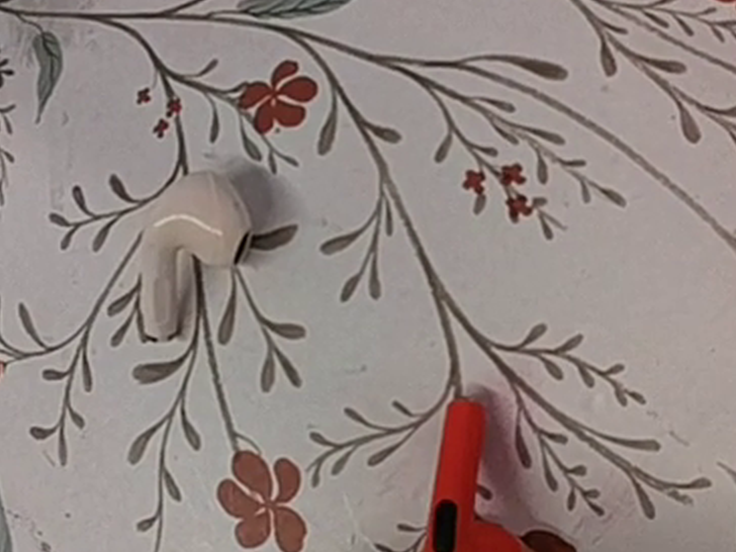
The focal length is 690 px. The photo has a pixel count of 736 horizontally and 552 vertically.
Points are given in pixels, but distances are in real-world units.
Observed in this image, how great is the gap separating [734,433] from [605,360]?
23 mm

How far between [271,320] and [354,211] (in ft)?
0.08

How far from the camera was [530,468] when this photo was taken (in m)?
0.10

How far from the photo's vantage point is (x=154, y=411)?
0.12 meters

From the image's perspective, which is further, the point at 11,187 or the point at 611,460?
the point at 11,187

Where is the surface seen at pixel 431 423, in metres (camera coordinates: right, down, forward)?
(0.010, 0.023, 0.105)

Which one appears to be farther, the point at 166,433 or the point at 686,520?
the point at 166,433

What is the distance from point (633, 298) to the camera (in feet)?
0.32

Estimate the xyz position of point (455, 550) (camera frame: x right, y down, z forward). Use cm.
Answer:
(1.2, 3.7, 8.8)

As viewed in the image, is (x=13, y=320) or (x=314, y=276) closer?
(x=314, y=276)

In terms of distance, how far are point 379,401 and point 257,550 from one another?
0.03 metres

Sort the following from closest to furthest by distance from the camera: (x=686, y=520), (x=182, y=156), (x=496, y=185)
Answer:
(x=686, y=520), (x=496, y=185), (x=182, y=156)

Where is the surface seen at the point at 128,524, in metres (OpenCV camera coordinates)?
(-0.046, 0.047, 0.121)

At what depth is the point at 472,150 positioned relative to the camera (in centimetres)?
11.2

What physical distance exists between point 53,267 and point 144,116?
0.125ft

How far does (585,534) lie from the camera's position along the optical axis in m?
0.09

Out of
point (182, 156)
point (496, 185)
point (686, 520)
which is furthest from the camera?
point (182, 156)

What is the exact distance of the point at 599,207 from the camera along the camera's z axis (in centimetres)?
10.2

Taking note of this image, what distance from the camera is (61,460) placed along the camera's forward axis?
0.426 ft

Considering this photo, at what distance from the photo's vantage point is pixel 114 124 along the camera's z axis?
14.2 centimetres

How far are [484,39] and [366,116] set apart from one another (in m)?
0.03

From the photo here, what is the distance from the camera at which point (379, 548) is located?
10.4cm

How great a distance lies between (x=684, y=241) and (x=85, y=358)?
4.46 inches
